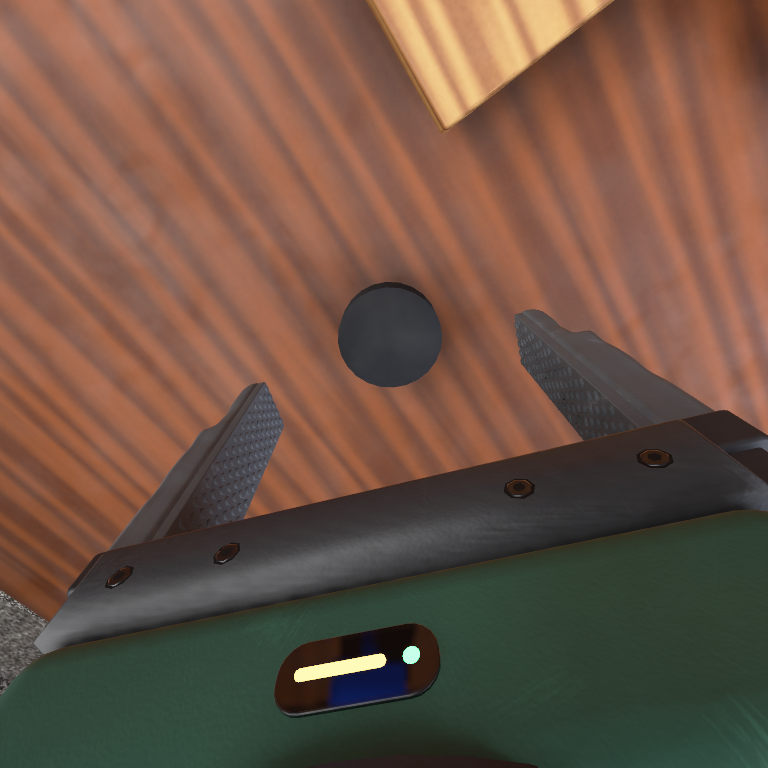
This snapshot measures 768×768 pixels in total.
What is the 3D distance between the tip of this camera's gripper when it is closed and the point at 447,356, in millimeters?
95

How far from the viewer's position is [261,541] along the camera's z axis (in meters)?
0.072

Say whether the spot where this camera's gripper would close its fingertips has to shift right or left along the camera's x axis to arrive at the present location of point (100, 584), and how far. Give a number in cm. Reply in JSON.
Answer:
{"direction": "left", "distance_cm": 5.4}

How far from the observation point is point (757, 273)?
0.819 feet

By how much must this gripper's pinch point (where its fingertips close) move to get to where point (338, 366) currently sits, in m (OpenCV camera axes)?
(-0.034, -0.007, 0.089)

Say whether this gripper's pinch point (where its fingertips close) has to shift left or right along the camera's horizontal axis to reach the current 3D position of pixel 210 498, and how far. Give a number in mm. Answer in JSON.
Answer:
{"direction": "left", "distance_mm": 55}

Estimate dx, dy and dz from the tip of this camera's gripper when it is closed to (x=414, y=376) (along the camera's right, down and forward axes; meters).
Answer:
(0.013, 0.001, 0.045)

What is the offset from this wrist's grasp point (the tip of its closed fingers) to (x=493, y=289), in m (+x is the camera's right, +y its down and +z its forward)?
(0.063, -0.053, 0.069)

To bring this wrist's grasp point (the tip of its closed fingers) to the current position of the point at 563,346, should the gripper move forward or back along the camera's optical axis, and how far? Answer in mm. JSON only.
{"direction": "back", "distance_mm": 52}

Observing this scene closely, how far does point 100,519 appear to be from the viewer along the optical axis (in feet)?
1.076

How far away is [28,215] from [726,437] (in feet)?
1.078

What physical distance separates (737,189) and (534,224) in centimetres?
11.1

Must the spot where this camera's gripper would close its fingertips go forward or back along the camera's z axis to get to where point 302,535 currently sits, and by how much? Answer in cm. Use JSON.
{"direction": "back", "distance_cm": 11.5}

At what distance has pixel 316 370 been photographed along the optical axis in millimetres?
276

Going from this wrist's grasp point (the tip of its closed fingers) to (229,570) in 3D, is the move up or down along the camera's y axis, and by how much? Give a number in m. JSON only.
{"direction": "down", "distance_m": 0.035}

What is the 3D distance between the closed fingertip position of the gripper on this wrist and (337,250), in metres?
0.100

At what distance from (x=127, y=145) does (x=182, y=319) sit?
0.315 ft

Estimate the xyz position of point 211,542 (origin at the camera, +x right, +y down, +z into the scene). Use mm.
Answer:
(-31, 29, 76)

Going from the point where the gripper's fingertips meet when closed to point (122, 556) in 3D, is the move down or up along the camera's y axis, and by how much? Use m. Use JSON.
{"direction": "down", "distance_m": 0.038}

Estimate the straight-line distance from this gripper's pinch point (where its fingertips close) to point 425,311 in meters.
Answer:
0.048
